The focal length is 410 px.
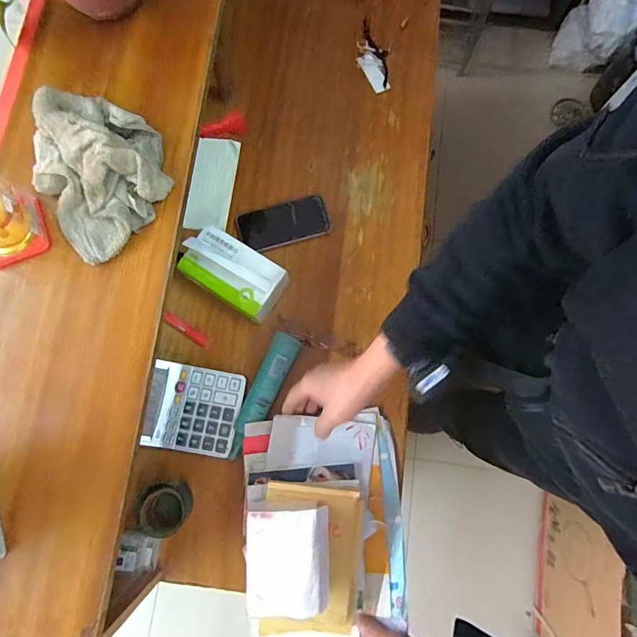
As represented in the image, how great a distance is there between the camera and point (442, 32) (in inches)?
63.95

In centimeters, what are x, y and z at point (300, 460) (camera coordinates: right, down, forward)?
(-2.7, 21.5, 61.8)

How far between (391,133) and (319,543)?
2.370 feet

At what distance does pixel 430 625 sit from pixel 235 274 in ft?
4.335

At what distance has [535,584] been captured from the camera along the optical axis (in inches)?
51.37

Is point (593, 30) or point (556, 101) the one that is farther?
point (556, 101)

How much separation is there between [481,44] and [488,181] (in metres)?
0.582

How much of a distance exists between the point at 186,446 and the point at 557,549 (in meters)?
1.225

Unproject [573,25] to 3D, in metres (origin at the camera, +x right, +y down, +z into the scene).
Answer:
(1.031, -1.183, 1.644)

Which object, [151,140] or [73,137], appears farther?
[151,140]

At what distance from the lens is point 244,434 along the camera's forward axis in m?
0.623

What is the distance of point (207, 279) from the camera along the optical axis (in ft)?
2.102

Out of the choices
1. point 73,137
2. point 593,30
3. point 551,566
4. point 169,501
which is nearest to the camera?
point 73,137

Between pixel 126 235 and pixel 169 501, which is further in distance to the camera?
pixel 169 501

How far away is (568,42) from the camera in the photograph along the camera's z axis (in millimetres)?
1662

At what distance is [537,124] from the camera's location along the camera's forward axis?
1.841 m

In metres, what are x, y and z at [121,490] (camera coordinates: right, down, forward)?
(-0.235, 0.205, 0.486)

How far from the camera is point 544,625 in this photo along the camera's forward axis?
1.225 meters

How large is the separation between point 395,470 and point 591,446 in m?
0.367

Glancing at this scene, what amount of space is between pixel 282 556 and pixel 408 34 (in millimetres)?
1065

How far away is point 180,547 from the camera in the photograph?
629 mm

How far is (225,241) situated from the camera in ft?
2.156

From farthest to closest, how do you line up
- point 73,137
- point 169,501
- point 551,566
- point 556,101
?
point 556,101 → point 551,566 → point 169,501 → point 73,137
